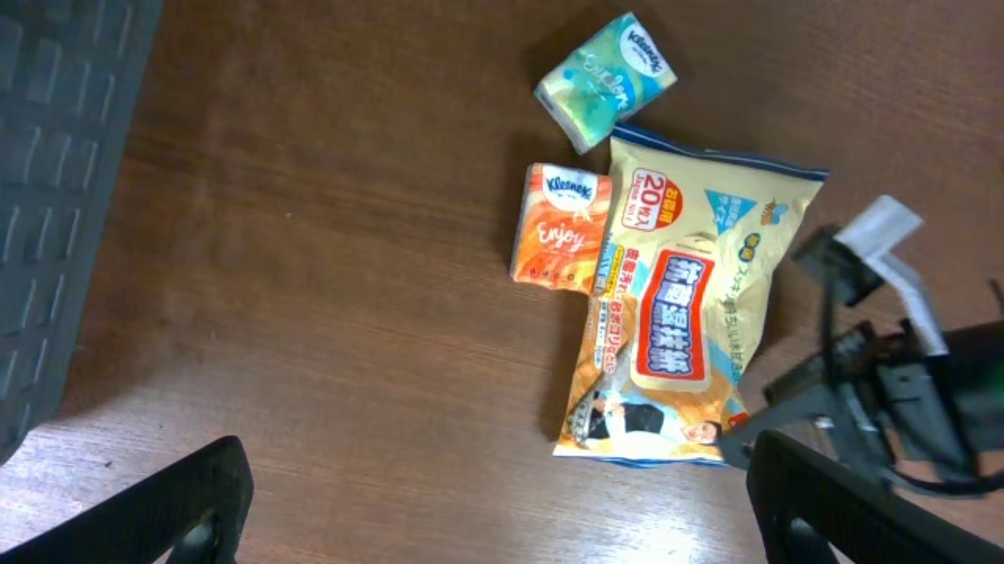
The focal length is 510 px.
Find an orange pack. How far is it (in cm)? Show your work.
Pixel: (567, 195)
Edge pixels: (550, 286), (572, 169)
Size in pixels = sqrt((572 - 550)**2 + (286 - 169)**2) = 119 px
True size ~ 7.3 cm
Depth = focal length * true size / size in pixels = 510 * 7.3 / 119 = 31.3 cm
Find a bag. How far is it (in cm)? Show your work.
Pixel: (709, 206)
Edge pixels: (650, 460), (720, 152)
Size in pixels = sqrt((720 - 650)**2 + (460 - 152)**2) = 316 px
True size ~ 20.6 cm
Depth = focal length * true size / size in pixels = 510 * 20.6 / 316 = 33.2 cm
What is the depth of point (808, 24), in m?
0.352
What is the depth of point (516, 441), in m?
0.352
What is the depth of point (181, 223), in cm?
31.5
